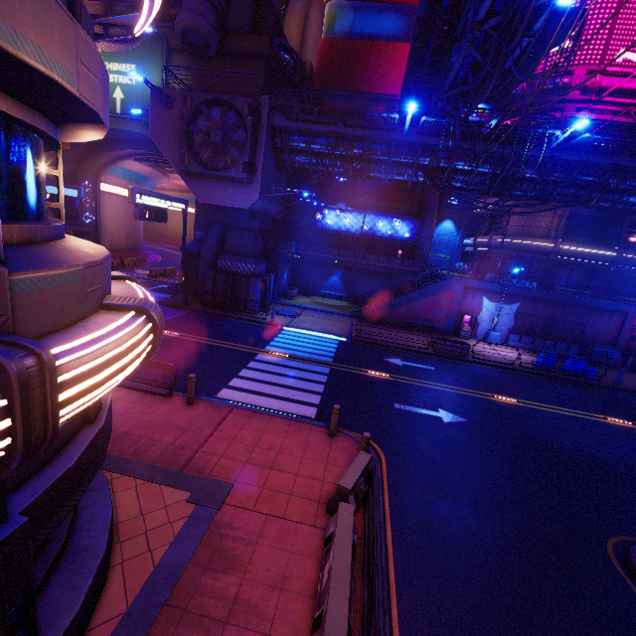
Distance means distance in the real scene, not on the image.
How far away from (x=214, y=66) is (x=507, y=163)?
20903 mm

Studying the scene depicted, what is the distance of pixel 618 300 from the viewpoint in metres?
24.6

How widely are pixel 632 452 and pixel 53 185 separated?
37881mm

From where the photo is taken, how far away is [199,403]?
429 inches

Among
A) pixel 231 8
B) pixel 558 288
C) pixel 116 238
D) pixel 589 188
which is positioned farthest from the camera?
pixel 116 238

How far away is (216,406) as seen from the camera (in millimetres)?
10875

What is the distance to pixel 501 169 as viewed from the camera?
18359 millimetres

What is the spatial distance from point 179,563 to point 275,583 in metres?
1.78

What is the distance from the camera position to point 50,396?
255cm

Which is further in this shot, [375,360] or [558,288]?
[558,288]

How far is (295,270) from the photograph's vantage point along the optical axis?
33656 millimetres

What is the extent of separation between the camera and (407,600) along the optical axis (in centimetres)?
591

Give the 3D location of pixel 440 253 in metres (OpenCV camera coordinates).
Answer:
(16.70, -8.72, 43.28)

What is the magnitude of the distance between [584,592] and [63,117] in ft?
39.4

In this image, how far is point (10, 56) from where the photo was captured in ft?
8.11

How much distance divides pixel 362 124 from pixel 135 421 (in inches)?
716

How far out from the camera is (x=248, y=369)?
14633 mm

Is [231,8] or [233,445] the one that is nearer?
[233,445]

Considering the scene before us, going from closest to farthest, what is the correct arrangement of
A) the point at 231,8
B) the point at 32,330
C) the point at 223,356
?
1. the point at 32,330
2. the point at 223,356
3. the point at 231,8

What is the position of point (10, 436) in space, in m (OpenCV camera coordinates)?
(-2.30, 0.89, 2.38)

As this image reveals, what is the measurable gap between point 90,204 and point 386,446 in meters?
35.3

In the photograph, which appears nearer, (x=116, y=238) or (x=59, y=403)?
(x=59, y=403)

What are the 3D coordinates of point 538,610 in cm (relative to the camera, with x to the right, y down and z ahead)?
(421, 560, 608)
